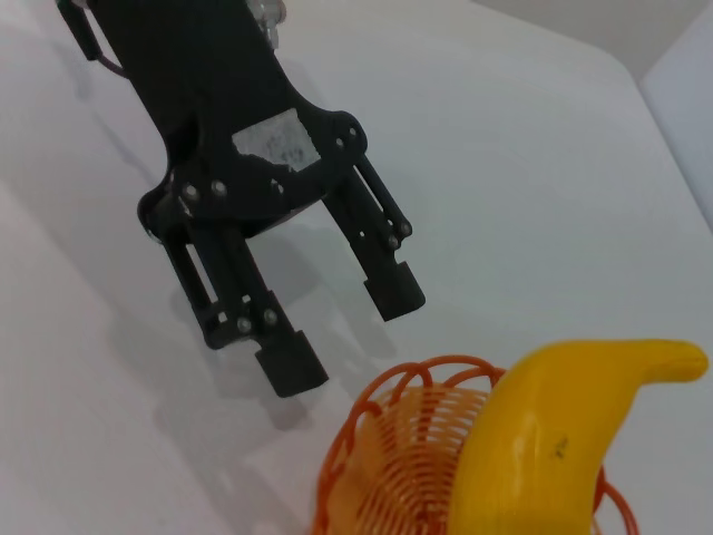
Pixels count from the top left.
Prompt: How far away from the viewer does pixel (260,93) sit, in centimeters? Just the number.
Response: 19.0

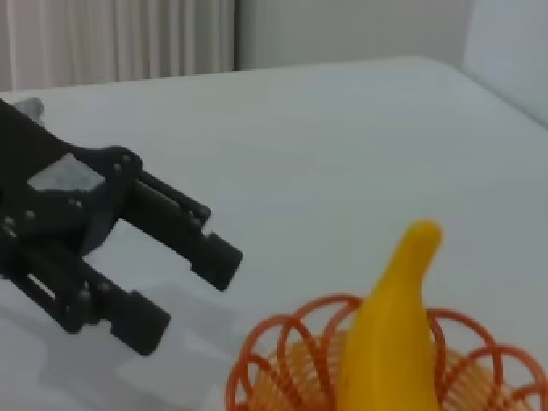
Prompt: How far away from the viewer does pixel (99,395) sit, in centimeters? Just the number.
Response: 42.3

